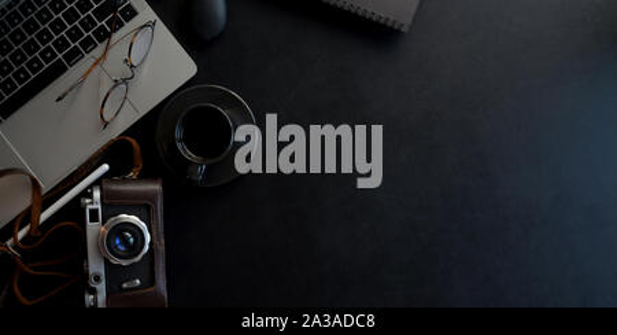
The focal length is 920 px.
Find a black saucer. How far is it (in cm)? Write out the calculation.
Pixel: (176, 116)
Opposite edges: (185, 181), (215, 87)
Apparent size = sqrt((215 - 185)^2 + (181 - 87)^2) = 99 px
Actual size: about 11.2 cm
Depth = focal length * actual size / apparent size = 920 * 11.2 / 99 = 104.1 cm
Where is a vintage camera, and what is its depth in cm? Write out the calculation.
Pixel: (125, 245)
Opposite edges: (125, 180), (126, 306)
Apparent size = sqrt((126 - 125)^2 + (306 - 180)^2) = 126 px
Actual size: about 13.4 cm
Depth = focal length * actual size / apparent size = 920 * 13.4 / 126 = 97.8 cm
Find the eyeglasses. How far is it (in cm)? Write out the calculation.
Pixel: (129, 61)
Opposite edges: (100, 120), (150, 21)
Apparent size = sqrt((150 - 100)^2 + (120 - 21)^2) = 111 px
Actual size: about 12.2 cm
Depth = focal length * actual size / apparent size = 920 * 12.2 / 111 = 101.1 cm
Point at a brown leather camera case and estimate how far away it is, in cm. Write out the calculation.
Pixel: (156, 232)
Opposite edges: (135, 180), (150, 306)
Apparent size = sqrt((150 - 135)^2 + (306 - 180)^2) = 127 px
Actual size: about 13.6 cm
Depth = focal length * actual size / apparent size = 920 * 13.6 / 127 = 98.5 cm
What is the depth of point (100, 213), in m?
0.97
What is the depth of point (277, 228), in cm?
105.6
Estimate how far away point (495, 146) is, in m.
1.08
